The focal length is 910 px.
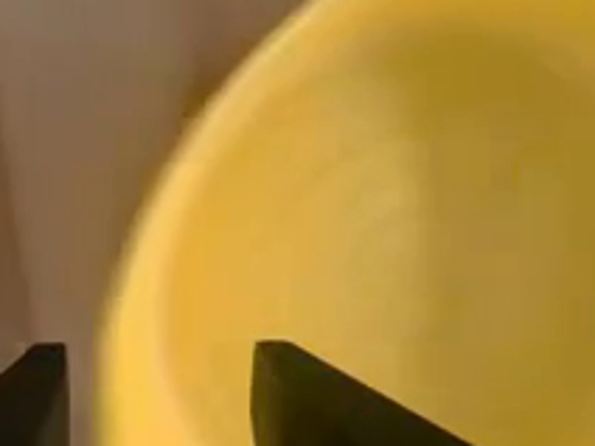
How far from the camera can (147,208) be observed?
14.7 centimetres

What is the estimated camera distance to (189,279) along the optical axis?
15.2 centimetres

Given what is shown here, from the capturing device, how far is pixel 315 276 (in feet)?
0.525

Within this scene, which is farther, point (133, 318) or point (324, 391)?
point (133, 318)

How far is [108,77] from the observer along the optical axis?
14.2 centimetres

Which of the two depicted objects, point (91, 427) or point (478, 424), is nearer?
point (91, 427)

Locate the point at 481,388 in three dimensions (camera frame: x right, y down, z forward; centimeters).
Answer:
(3.1, 3.0, 17.6)

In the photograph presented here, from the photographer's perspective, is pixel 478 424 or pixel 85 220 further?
pixel 478 424

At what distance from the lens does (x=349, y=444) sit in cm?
8.0

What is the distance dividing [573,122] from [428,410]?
2.19 inches

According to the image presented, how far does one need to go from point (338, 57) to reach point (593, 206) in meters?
0.053

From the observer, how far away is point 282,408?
9.4 cm

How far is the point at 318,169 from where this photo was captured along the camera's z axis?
0.511 feet

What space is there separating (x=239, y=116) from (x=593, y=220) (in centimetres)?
6.5

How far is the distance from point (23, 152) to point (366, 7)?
0.058 metres

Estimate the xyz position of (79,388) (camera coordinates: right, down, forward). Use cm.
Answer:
(-3.7, 2.8, 15.1)

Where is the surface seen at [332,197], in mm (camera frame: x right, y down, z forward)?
(5, -4, 158)

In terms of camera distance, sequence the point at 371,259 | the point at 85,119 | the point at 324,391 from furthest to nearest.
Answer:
the point at 371,259 > the point at 85,119 > the point at 324,391

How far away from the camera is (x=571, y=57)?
6.18 inches

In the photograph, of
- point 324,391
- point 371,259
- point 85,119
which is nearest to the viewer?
point 324,391

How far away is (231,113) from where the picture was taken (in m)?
0.148

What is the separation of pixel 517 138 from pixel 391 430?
0.090 m

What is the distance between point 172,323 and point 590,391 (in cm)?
7.9
